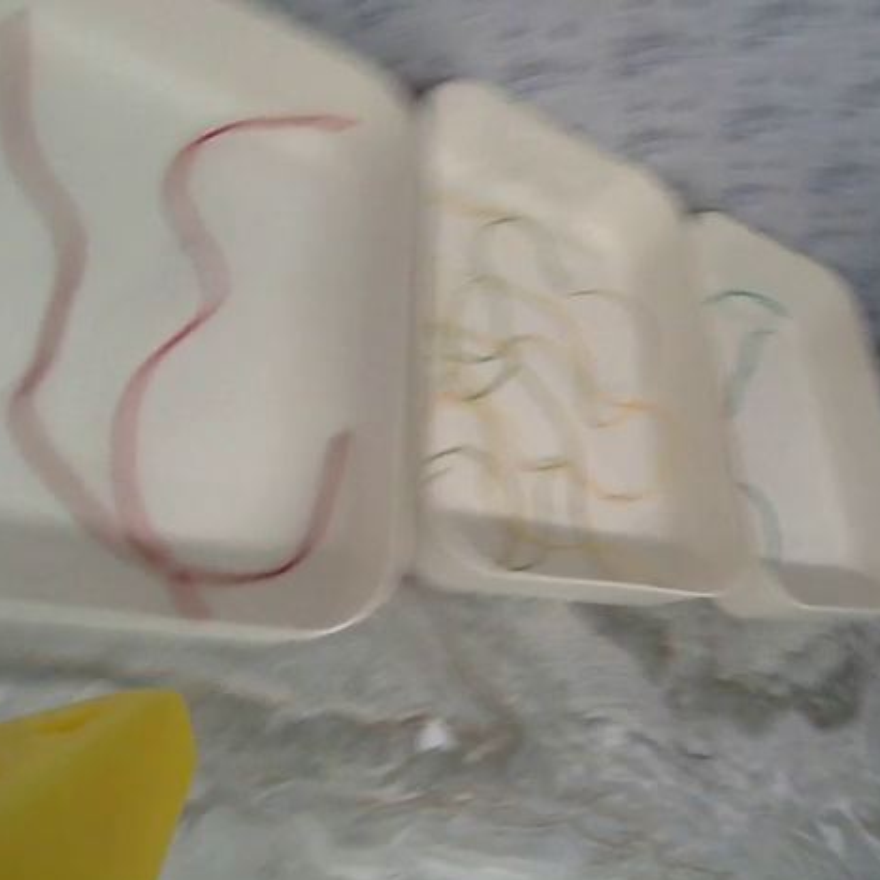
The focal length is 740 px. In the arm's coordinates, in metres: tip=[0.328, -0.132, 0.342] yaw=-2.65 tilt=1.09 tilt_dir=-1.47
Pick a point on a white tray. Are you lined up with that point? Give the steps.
White tray: pixel (232, 475)
Going straight down, the gripper lands at: (125, 828)
Error right in the picture: about 0.008 m
Error up in the picture: about 0.172 m
Picture right, in the arm's axes = (cos(yaw), sin(yaw)) = (cos(-2.65), sin(-2.65)) = (-0.882, -0.472)
Picture up, in the arm's axes = (-sin(yaw), cos(yaw)) = (0.472, -0.882)
Move = error right * picture right + error up * picture up = 0.008 * (-0.882, -0.472) + 0.172 * (0.472, -0.882) = (0.074, -0.155) m
Goal = tip + move = (0.328, -0.132) + (0.074, -0.155) = (0.402, -0.287) m
Distance to move = sqrt(0.074^2 + (-0.155)^2) = 0.172 m
Lined up (within 0.02 m)? 0.172 >= 0.02, so no
